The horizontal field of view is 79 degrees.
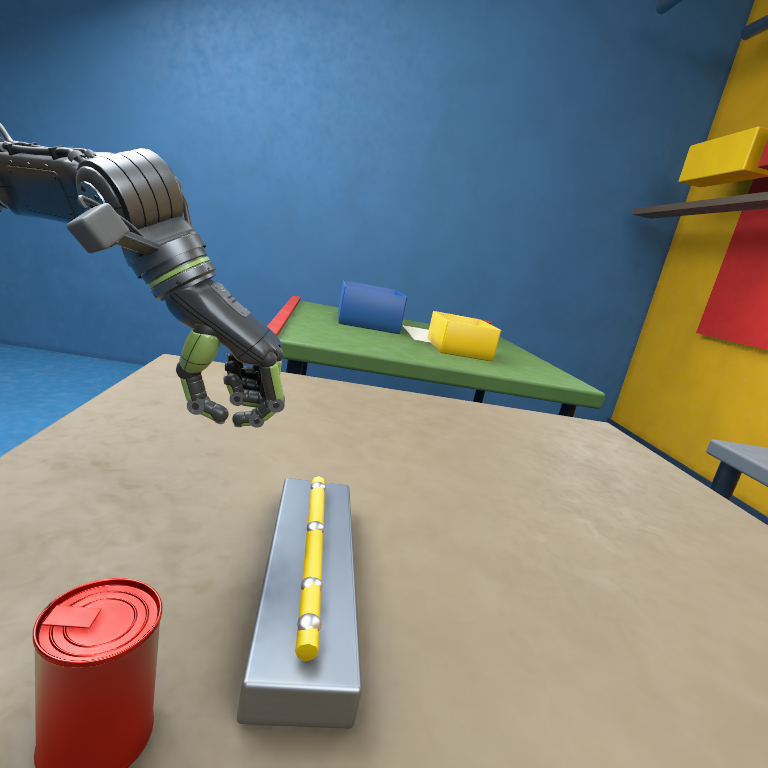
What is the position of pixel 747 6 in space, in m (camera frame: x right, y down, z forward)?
(2.466, -2.561, 3.129)

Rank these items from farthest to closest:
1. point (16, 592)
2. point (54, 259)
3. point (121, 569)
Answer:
1. point (54, 259)
2. point (121, 569)
3. point (16, 592)

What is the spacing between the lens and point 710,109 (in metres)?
3.293

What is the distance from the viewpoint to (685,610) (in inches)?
20.25

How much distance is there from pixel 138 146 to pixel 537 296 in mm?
2961

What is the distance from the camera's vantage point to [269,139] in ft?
10.039

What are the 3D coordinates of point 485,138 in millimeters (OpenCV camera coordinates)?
(703, -1700, 3195)

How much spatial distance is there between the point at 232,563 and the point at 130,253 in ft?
0.981

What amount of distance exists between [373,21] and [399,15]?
0.560ft

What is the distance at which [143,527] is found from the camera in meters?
0.474

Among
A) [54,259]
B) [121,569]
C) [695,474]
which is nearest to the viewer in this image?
[121,569]

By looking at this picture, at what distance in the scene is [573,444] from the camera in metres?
1.007

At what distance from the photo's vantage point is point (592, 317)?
3647mm

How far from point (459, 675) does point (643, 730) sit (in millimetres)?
145

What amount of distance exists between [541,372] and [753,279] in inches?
71.94

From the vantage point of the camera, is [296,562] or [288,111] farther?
[288,111]

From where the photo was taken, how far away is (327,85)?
300.6cm

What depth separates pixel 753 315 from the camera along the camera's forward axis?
8.933ft

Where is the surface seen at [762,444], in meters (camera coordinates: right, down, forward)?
(2.130, 0.340, 2.596)

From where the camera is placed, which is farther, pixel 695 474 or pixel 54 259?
pixel 54 259

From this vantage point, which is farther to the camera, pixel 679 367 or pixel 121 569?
pixel 679 367

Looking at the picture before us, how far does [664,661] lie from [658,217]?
359.8 cm

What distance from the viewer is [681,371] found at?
127.93 inches
